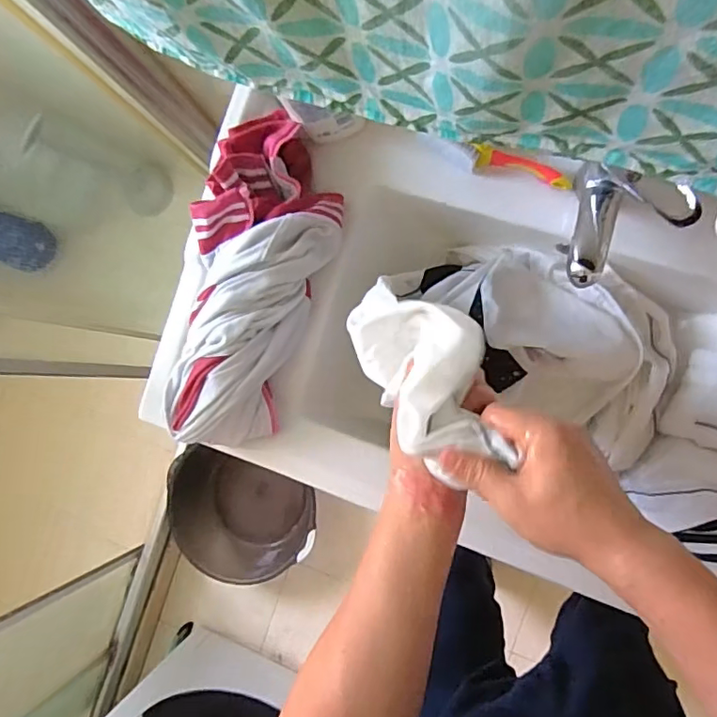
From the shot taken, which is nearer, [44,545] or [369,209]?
[369,209]

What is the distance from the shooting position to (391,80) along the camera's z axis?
0.34 meters

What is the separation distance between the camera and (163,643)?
148.6 centimetres

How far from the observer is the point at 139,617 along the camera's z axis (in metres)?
1.41

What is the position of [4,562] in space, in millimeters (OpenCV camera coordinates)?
(-1019, 589, 1562)

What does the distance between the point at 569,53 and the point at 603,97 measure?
0.04m

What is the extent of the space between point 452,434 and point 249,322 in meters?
0.27

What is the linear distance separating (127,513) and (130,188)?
2.902 feet

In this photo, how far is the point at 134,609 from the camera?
1.39 metres

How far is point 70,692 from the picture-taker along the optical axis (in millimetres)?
1262

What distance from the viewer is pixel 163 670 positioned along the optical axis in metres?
1.20

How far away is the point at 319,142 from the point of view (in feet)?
2.04

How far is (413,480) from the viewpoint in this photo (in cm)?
44.6

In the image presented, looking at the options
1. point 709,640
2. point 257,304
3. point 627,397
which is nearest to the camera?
point 709,640

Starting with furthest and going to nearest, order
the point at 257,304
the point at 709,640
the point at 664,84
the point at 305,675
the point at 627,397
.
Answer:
the point at 627,397, the point at 257,304, the point at 305,675, the point at 709,640, the point at 664,84

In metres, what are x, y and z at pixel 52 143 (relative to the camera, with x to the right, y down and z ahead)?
(-0.734, -0.513, 1.321)

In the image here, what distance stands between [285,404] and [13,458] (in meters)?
1.40

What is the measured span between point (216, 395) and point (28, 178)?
1160 mm

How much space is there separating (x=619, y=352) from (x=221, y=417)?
1.442 feet

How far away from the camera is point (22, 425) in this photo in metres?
1.61

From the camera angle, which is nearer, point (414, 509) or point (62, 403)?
point (414, 509)

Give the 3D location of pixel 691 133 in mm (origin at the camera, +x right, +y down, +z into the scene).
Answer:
(169, -114, 282)

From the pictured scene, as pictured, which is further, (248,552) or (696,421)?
(248,552)
